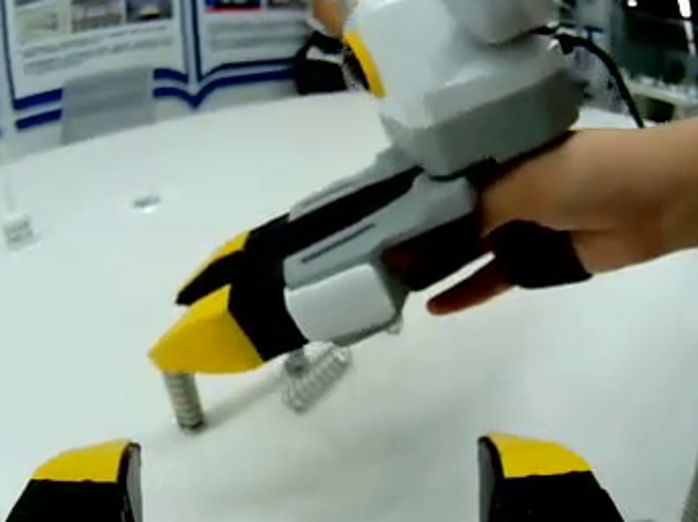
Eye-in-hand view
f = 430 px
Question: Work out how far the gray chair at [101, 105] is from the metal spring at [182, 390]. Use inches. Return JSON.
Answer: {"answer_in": 68.6}

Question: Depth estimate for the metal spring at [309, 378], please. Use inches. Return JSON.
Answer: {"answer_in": 9.8}

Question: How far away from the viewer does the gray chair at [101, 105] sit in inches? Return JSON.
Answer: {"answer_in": 63.7}

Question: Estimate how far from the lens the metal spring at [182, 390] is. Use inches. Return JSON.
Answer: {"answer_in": 7.9}

